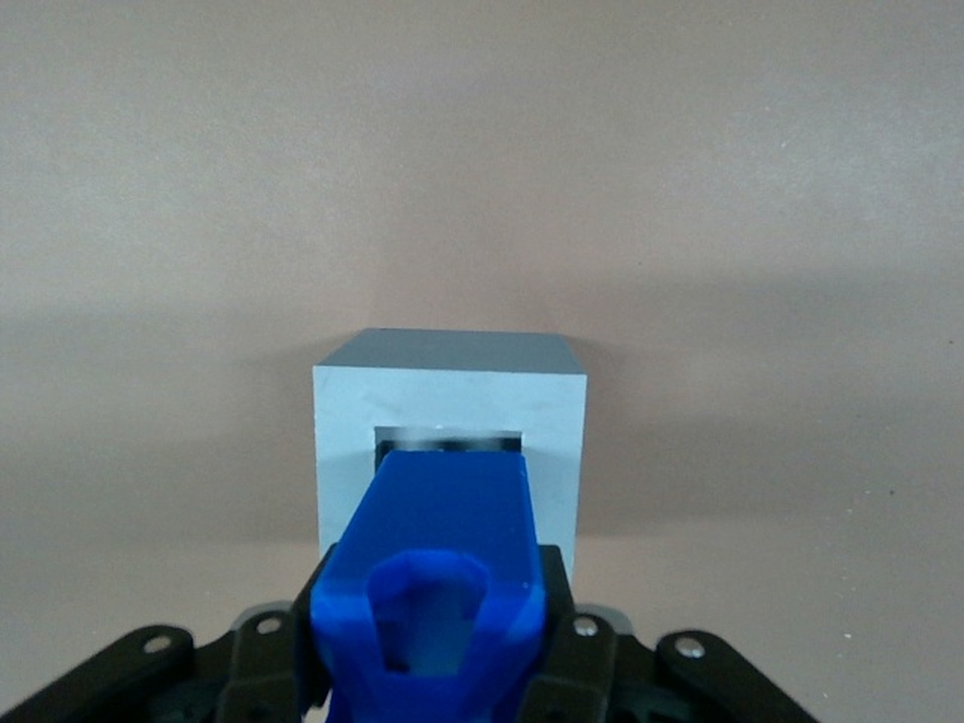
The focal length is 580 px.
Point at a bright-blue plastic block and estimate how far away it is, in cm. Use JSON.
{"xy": [430, 591], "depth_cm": 12.9}
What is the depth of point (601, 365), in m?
0.27
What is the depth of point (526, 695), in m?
0.08
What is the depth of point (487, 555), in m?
0.13
